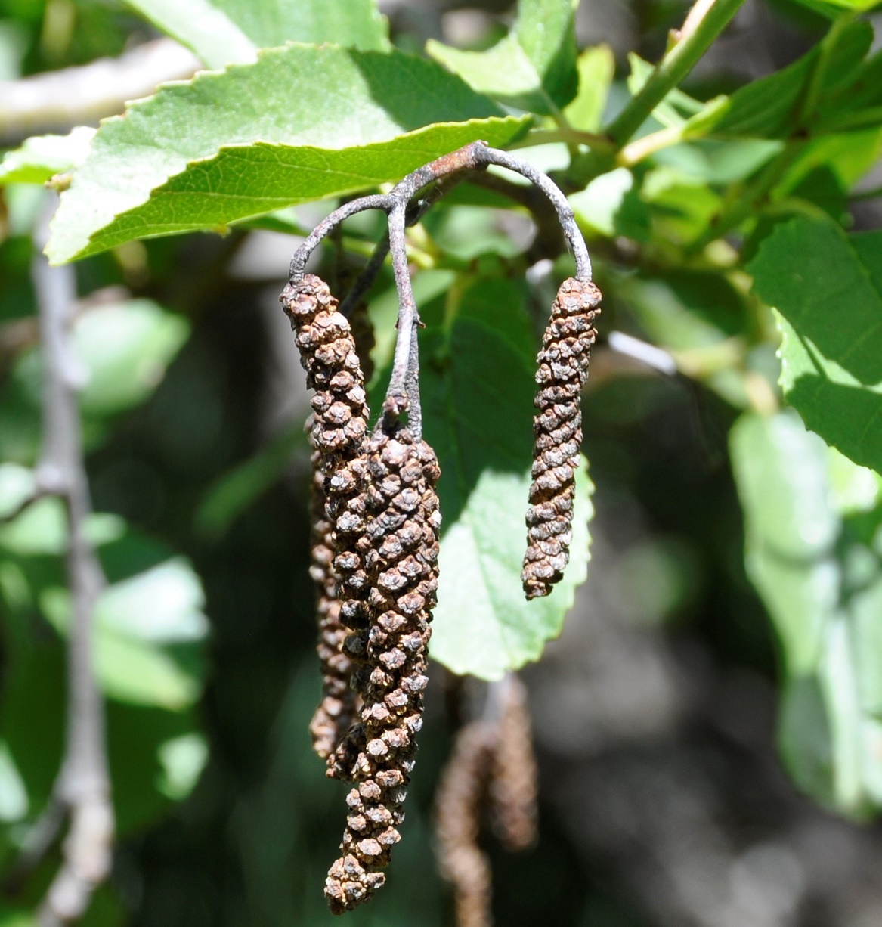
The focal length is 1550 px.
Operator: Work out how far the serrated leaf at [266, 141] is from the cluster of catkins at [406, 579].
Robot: 4.8 centimeters
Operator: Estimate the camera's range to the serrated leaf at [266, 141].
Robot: 15.3 centimeters
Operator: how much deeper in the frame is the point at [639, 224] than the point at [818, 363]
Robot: 3.3 centimeters
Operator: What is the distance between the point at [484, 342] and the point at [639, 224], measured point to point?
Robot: 2.4 centimeters
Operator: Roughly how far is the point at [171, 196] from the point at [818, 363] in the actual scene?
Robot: 6.7 centimeters
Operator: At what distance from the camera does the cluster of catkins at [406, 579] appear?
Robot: 13.4 centimeters
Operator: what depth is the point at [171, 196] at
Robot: 14.6 centimeters
